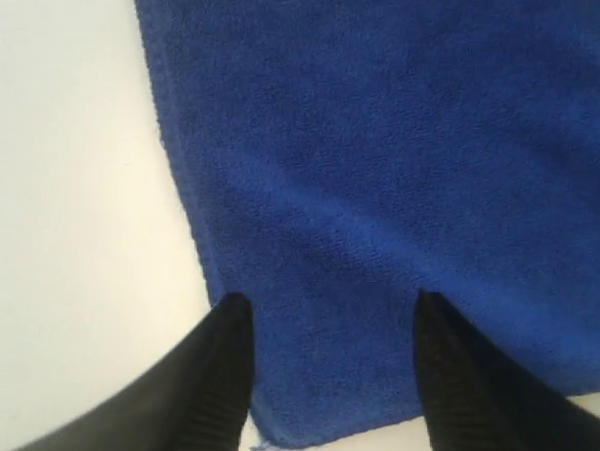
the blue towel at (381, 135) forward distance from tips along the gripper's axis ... 6.4 centimeters
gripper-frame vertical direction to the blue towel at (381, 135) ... up
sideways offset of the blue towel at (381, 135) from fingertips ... 1.7 centimeters right
